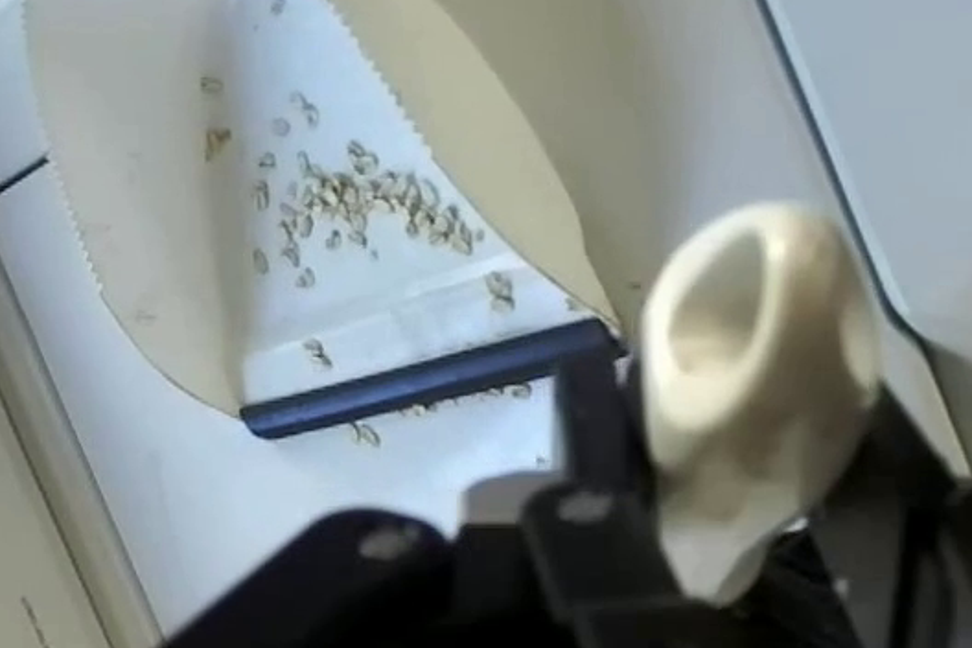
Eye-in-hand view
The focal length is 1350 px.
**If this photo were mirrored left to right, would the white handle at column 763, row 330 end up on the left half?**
Yes

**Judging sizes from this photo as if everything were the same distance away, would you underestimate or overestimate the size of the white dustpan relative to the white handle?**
Underestimate

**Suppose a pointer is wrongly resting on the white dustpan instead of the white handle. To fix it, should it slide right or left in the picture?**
Right

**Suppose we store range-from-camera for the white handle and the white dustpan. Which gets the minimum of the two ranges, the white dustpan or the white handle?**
The white handle

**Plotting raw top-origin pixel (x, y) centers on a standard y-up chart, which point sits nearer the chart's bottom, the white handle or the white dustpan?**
The white dustpan

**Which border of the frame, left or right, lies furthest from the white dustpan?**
Right

